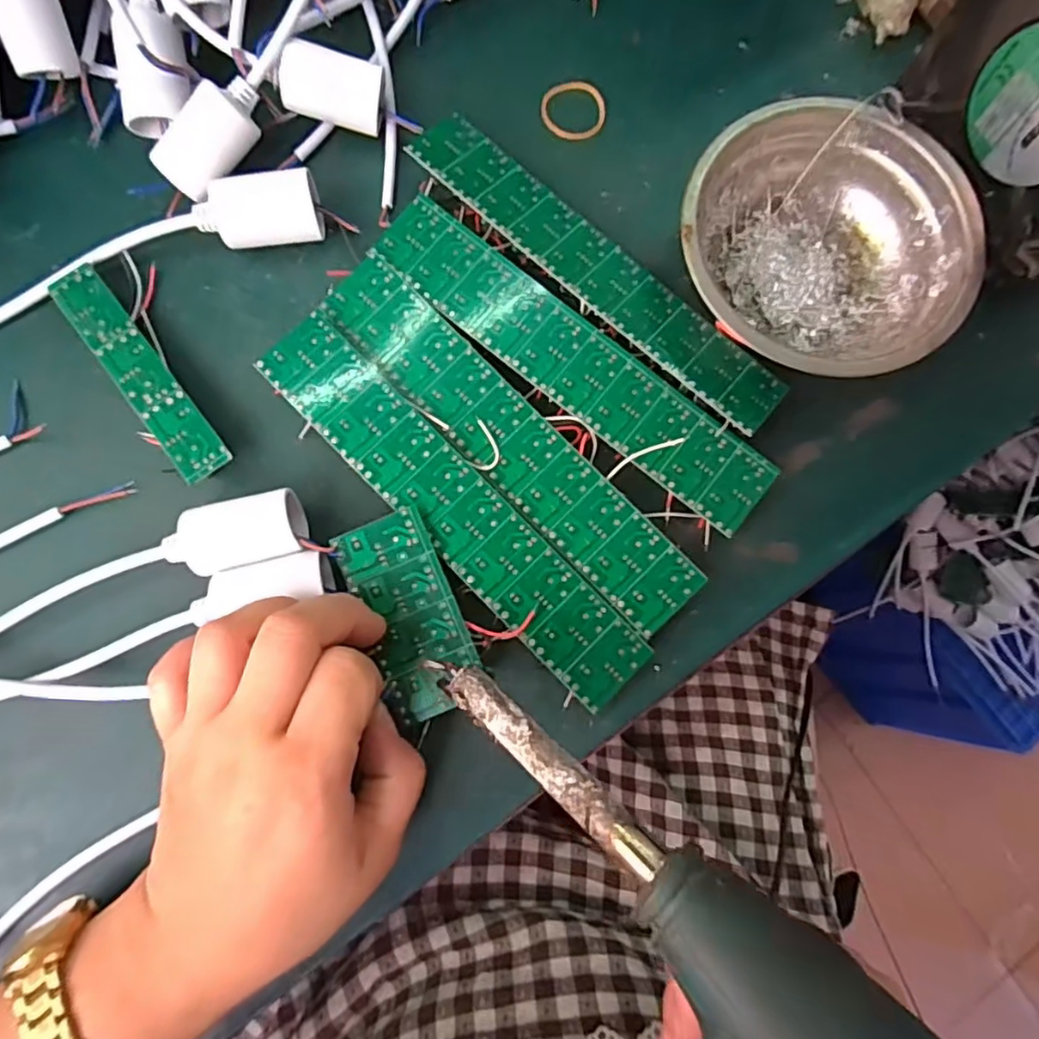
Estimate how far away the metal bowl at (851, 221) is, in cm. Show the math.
Opposite edges: (680, 237), (985, 237)
True size: about 14.1 cm
Apparent size = 985 - 680 = 305 px
Focal length: about 620 px
Depth = focal length * true size / apparent size = 620 * 14.1 / 305 = 28.7 cm
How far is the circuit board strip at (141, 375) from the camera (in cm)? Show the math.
Opposite edges: (68, 276), (214, 474)
True size: about 10.7 cm
Apparent size = sqrt((214 - 68)^2 + (474 - 276)^2) = 246 px
Depth = focal length * true size / apparent size = 620 * 10.7 / 246 = 27.0 cm
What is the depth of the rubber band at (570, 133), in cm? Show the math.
Opposite edges: (539, 111), (607, 111)
True size: about 3.4 cm
Apparent size = 607 - 539 = 68 px
Depth = focal length * true size / apparent size = 620 * 3.4 / 68 = 31.0 cm
